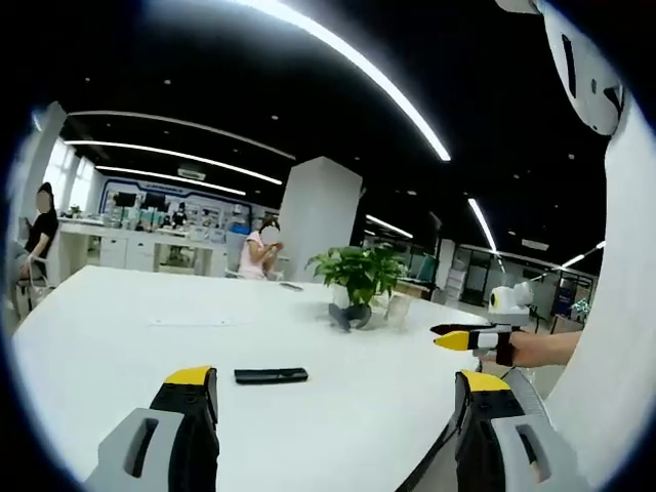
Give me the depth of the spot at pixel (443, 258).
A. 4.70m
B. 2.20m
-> A.
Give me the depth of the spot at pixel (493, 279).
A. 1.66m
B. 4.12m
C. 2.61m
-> B.
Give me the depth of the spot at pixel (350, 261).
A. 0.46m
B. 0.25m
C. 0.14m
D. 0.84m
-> D.
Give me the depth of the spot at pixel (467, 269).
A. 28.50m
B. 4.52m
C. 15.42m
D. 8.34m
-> B.
